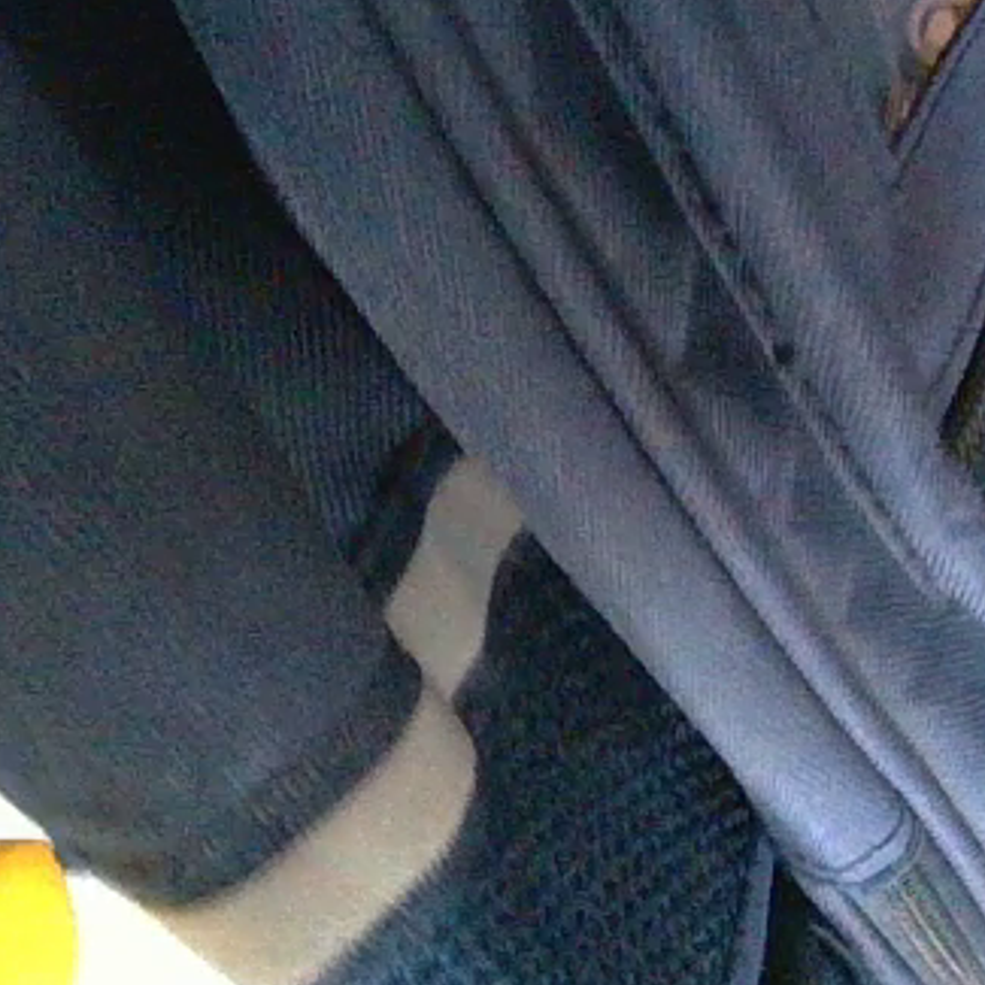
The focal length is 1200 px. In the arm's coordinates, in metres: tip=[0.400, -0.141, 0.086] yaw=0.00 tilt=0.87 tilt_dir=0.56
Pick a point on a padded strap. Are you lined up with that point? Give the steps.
Padded strap: at (559, 856)
Going straight down, the gripper lands at: (467, 828)
Gap right in the picture ≈ 0.012 m
Gap up in the picture ≈ -0.005 m
Picture right, in the arm's axes = (cos(yaw), sin(yaw)) = (cos(0.00), sin(0.00)) = (1.000, 0.000)
Picture up, in the arm's axes = (-sin(yaw), cos(yaw)) = (0.000, 1.000)
Move = gap right · picture right + gap up · picture up = 0.012 · (1.000, 0.000) + (-0.005) · (0.000, 1.000) = (0.012, -0.005) m
Target = tip + move = (0.400, -0.141) + (0.012, -0.005) = (0.412, -0.146) m
Distance to move = √(0.012² + (-0.005)²) = 0.013 m
Lined up (within 0.02 m)? 0.013 < 0.02, so yes
